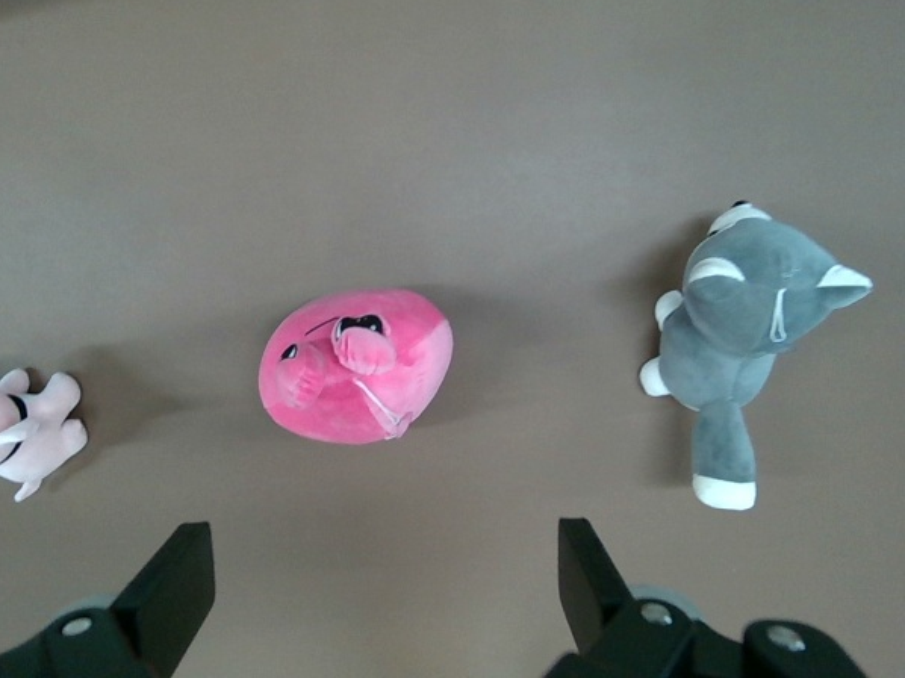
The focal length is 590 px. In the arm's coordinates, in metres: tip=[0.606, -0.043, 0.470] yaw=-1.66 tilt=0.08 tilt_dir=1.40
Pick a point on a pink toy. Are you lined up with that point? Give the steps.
Pink toy: at (354, 363)
Where the gripper would land: (444, 334)
Offset right in the image ≈ -0.067 m
Offset up in the image ≈ -0.008 m
Image right, in the arm's axes = (cos(yaw), sin(yaw)) = (cos(-1.66), sin(-1.66)) = (-0.089, -0.996)
Image up, in the arm's axes = (-sin(yaw), cos(yaw)) = (0.996, -0.089)
Move = offset right × image right + offset up × image up = -0.067 × (-0.089, -0.996) + (-0.008) × (0.996, -0.089) = (-0.002, 0.067) m
Target = tip + move = (0.606, -0.043) + (-0.002, 0.067) = (0.604, 0.024) m
Distance to move = √((-0.002)² + 0.067²) = 0.067 m
Lined up (within 0.02 m)? 0.067 ≥ 0.02, so no
